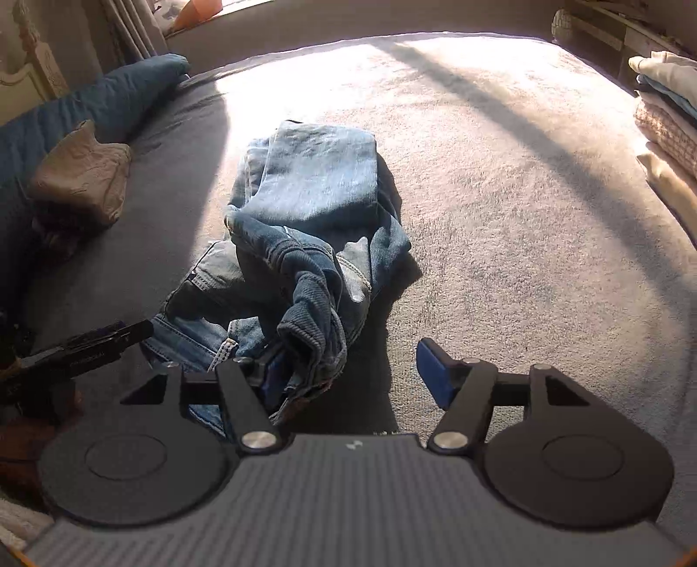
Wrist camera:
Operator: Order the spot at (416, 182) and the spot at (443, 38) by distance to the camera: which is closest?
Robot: spot at (416, 182)
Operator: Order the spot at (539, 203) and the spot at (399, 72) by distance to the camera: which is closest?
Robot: spot at (539, 203)
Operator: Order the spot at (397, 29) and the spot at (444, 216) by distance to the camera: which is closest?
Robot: spot at (444, 216)
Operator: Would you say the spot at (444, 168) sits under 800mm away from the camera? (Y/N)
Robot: Y
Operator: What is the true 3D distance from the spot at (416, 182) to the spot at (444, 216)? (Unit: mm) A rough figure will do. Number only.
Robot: 62
